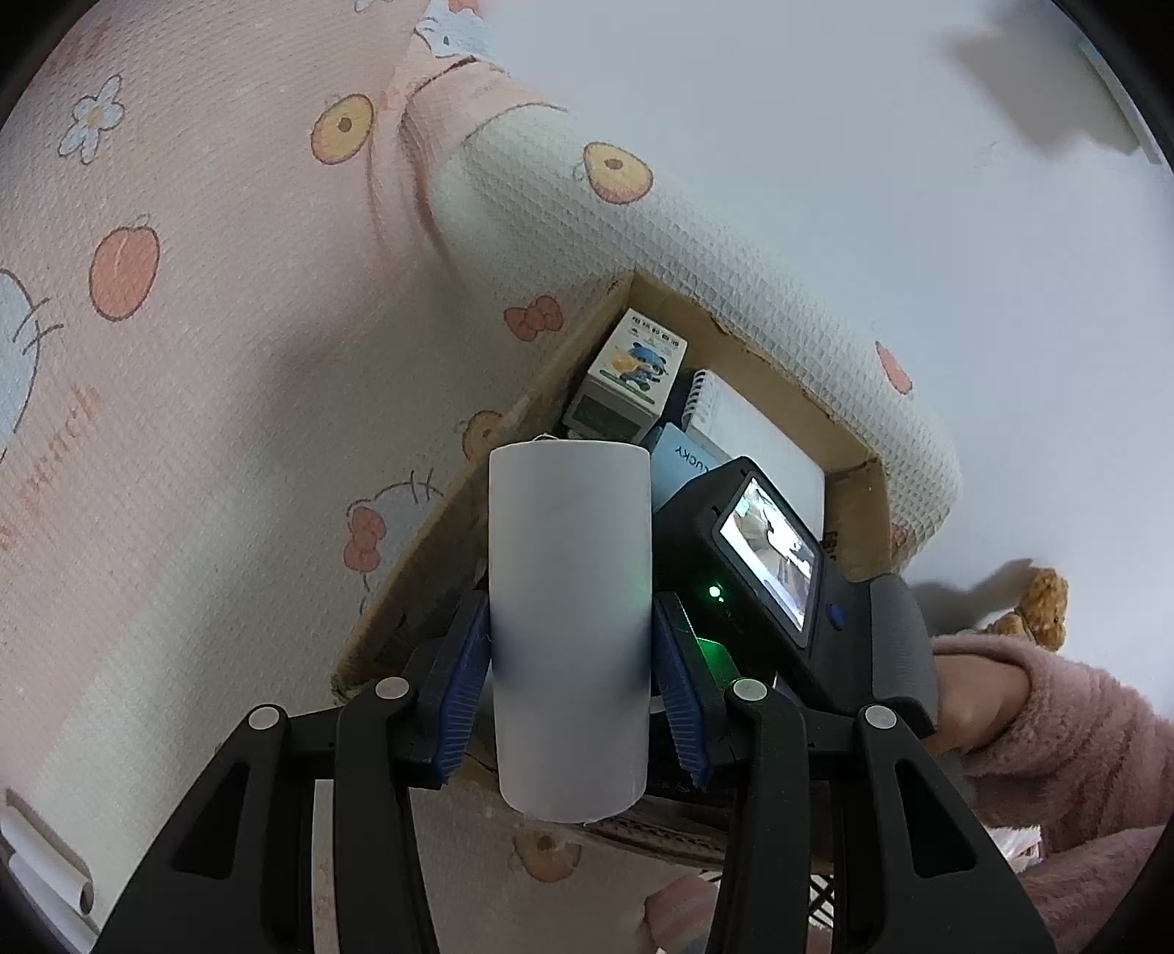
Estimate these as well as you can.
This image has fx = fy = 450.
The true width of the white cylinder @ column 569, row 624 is 3.9 cm.
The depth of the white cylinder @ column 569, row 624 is 9.7 cm.
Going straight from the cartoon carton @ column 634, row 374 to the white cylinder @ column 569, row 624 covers 17.9 cm.
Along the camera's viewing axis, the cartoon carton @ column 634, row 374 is 24.6 cm out.
